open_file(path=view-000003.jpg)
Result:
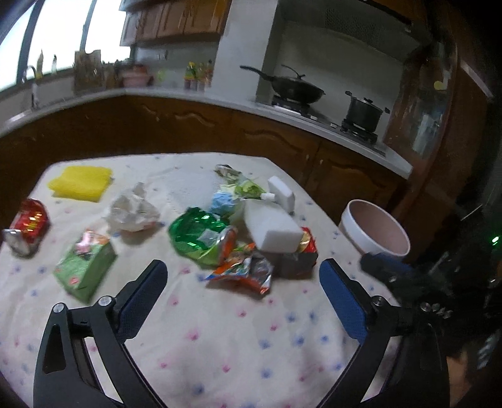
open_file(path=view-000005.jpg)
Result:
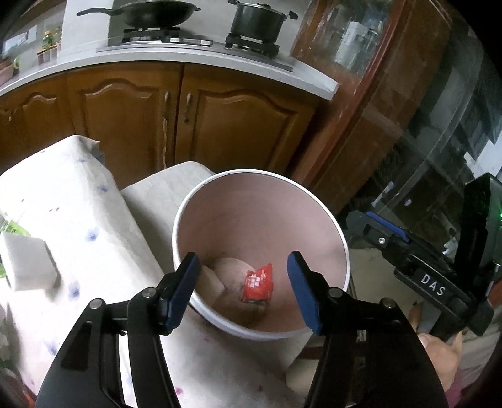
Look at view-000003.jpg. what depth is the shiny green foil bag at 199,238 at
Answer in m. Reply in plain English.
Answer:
0.240 metres or so.
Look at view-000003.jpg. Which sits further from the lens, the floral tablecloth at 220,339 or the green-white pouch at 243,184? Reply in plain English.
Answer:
The green-white pouch is further.
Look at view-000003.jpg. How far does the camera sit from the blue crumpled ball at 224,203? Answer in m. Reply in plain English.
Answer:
The blue crumpled ball at 224,203 sits about 0.263 metres away.
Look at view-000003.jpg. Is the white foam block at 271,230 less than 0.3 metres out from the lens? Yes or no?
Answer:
Yes
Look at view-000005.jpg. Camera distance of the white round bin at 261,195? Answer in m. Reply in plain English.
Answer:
0.280 metres from the camera.
